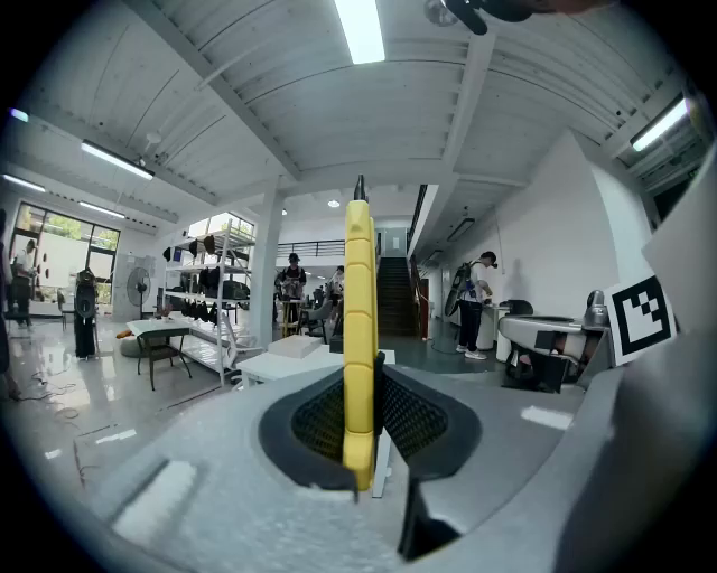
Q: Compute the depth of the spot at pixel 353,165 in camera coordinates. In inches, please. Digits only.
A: 77.1
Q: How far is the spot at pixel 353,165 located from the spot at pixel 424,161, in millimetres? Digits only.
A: 902
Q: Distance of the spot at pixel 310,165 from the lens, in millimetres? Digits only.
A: 2005
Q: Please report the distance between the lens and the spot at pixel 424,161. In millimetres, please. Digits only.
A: 1787
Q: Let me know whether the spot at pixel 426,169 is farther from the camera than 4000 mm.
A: Nope
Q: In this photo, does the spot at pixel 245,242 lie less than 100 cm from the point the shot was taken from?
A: Nope
